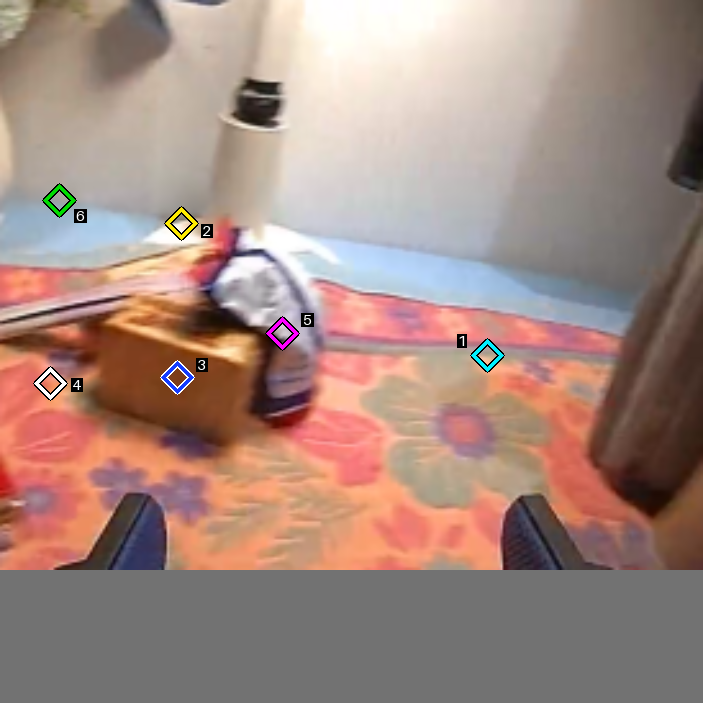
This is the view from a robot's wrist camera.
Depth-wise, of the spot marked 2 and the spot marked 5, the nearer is the spot marked 5.
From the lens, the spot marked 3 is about 291 mm away.
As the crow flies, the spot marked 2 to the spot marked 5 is 233 mm.
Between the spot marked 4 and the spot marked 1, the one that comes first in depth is the spot marked 4.
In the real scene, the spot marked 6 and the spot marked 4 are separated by 259 mm, point to point.
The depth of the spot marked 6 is 513 mm.
